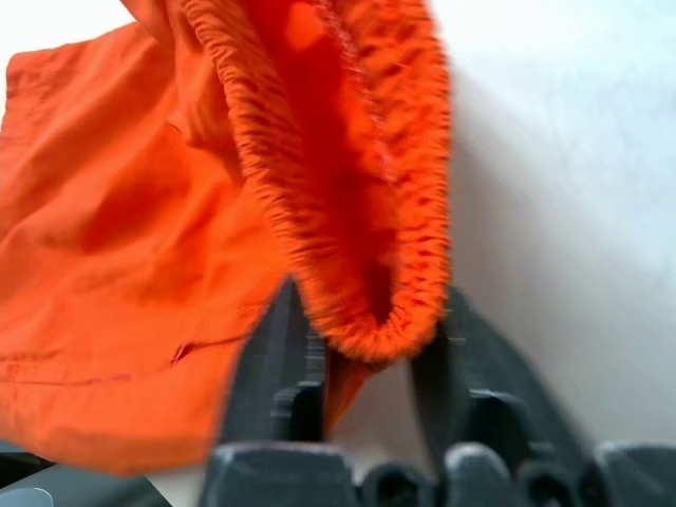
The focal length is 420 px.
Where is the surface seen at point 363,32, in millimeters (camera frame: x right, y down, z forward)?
(6, -45, 84)

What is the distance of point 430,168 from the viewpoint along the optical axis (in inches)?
2.86

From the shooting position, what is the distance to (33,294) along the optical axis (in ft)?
0.549

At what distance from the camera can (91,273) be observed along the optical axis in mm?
161

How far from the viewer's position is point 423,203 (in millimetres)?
72

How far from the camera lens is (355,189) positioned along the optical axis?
0.084 metres

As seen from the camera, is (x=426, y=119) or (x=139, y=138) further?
(x=139, y=138)

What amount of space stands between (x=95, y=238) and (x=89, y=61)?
111mm

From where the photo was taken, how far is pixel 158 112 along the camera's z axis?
0.187 meters

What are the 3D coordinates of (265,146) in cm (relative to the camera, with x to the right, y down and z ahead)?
(-1.2, -1.9, 7.4)

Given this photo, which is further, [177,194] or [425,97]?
[177,194]

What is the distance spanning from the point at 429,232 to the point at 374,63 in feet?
0.125

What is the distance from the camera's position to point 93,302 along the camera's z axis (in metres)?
0.155

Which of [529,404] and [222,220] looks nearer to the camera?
[529,404]

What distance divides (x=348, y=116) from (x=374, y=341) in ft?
0.158

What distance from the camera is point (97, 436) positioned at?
118 mm

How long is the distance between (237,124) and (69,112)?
6.90 inches
